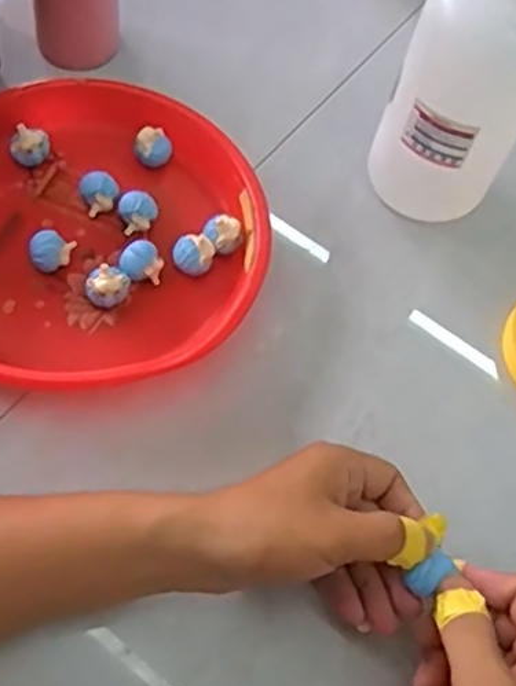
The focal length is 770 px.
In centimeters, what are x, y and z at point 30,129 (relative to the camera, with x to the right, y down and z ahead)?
(-16.5, -15.4, 54.7)

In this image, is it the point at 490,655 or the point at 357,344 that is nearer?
the point at 490,655

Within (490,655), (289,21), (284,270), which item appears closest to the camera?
(490,655)

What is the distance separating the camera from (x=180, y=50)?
25.67 inches

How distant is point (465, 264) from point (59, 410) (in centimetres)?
30.6

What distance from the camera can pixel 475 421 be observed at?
516 mm

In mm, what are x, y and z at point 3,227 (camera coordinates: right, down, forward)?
(-181, -82, 535)

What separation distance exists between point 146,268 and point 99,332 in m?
0.05

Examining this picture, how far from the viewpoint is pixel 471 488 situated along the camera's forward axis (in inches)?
19.73

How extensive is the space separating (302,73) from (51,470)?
1.287ft

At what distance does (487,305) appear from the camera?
0.56 m

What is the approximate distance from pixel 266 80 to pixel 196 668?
0.46 metres

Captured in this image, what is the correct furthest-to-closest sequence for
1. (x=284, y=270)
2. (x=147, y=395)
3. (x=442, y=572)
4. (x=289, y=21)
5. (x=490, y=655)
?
(x=289, y=21) > (x=284, y=270) > (x=147, y=395) > (x=442, y=572) > (x=490, y=655)

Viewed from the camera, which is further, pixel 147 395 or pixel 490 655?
pixel 147 395

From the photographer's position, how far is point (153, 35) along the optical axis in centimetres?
65.6

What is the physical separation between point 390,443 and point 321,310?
105 mm

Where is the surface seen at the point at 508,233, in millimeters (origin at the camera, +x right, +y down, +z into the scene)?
(183, -81, 587)

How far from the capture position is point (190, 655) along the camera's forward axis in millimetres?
426

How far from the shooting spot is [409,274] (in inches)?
22.40

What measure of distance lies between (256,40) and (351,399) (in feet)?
1.11

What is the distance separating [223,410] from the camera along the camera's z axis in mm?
500

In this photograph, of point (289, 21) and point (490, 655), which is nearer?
point (490, 655)

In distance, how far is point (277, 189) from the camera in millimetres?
588
